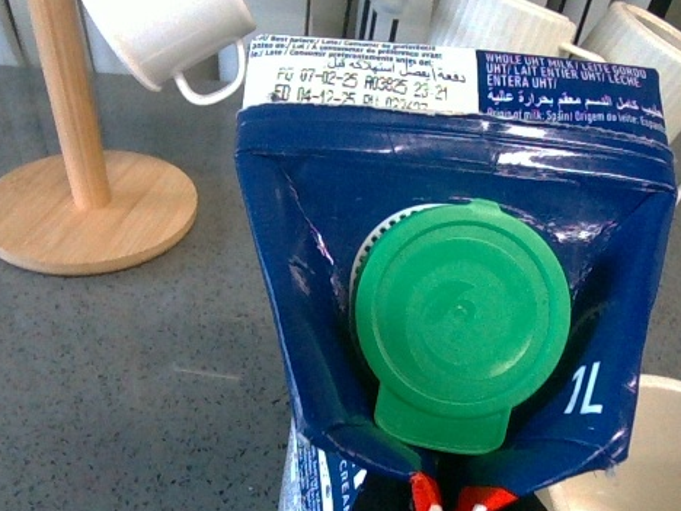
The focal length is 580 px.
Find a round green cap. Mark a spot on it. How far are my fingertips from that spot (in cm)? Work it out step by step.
Where the fingertips would meet: pixel (417, 409), depth ≈ 10.2 cm
Round green cap: pixel (462, 319), depth ≈ 7.8 cm
Forward = object depth - fingertip depth = 7.8 - 10.2 = -2.4 cm
Right of the fingertips ≈ 0.4 cm
Down from the fingertips ≈ -1.7 cm
Distance = √(forward² + right² + down²) = √((-2.4)² + 0.4² + (-1.7)²) = 3.0 cm
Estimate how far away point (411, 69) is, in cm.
9.2
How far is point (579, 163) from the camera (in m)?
0.086
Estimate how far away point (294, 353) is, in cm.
7.7
